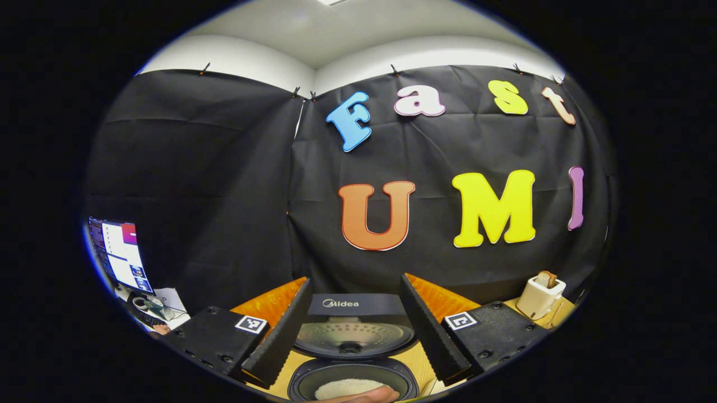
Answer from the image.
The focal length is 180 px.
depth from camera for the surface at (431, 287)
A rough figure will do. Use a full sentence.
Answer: The range from the camera to the surface at (431, 287) is 4 inches.
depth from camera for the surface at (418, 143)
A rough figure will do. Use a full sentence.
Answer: The range from the camera to the surface at (418, 143) is 24 inches.
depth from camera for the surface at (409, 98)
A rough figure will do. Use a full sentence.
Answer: The range from the camera to the surface at (409, 98) is 24 inches.
